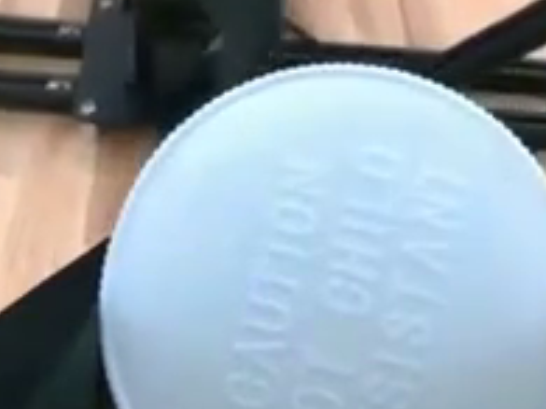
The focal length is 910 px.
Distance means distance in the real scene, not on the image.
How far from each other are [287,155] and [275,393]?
22mm

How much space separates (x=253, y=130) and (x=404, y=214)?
16 millimetres

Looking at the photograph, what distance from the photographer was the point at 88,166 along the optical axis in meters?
0.579

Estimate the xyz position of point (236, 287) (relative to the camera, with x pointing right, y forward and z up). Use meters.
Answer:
(-0.003, 0.084, -0.007)

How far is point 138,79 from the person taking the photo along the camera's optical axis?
0.588 m

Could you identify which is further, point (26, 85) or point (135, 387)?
point (26, 85)

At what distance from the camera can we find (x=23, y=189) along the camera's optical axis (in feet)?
1.835

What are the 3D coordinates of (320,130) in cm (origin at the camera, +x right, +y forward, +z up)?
(0.4, 8.4, 0.7)

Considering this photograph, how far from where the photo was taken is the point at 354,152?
0.084 m

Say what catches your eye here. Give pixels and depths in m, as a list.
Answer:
- white cap [343,315]: 0.084 m

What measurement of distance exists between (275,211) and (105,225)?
47.8 centimetres

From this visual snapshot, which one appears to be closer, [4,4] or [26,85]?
[26,85]

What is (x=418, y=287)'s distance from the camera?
0.084 meters

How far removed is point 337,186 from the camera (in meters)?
0.084

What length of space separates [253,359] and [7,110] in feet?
1.801

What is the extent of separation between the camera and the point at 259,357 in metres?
0.084

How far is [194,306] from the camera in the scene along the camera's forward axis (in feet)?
0.277
